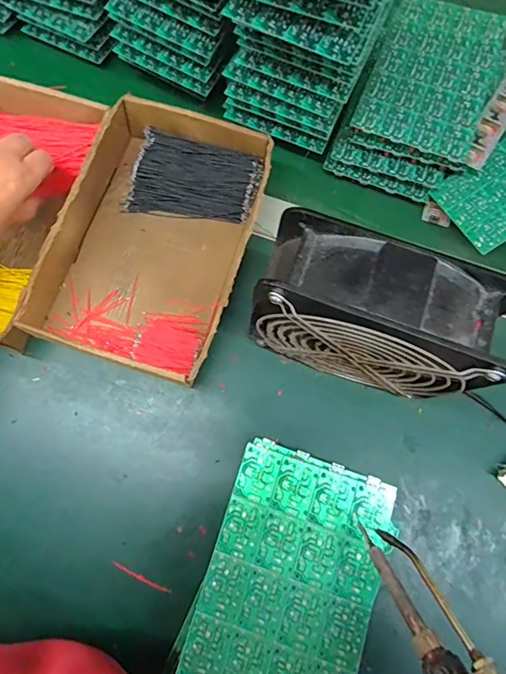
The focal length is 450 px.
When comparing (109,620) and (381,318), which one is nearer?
(381,318)

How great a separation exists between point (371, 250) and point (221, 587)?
229mm

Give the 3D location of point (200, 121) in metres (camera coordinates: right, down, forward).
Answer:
(-0.048, -0.196, 0.389)

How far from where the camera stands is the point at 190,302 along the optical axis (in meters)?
0.391

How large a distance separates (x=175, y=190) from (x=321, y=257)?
20.0 cm

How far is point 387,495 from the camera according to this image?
1.026 feet

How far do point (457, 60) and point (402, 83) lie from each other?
6.2 centimetres

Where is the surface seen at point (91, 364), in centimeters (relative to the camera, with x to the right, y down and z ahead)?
(-13.7, 2.3, 37.6)

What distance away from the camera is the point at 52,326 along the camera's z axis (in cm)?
38.0

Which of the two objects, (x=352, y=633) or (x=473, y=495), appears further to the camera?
(x=473, y=495)

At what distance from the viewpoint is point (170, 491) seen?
1.174 feet

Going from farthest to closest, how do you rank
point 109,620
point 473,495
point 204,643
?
point 473,495, point 109,620, point 204,643

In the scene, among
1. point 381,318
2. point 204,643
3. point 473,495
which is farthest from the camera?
point 473,495

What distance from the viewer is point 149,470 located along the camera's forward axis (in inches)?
14.19

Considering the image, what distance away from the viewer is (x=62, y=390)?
37.2 centimetres

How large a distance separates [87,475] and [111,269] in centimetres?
17.3

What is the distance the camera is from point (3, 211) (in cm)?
32.8

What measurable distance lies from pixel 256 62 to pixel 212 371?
274mm

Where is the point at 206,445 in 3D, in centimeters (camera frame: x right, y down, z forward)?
(-3.8, 8.6, 36.7)

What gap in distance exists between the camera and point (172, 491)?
358 millimetres

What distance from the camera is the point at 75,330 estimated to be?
14.89 inches

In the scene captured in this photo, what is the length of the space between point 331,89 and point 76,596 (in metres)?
0.450
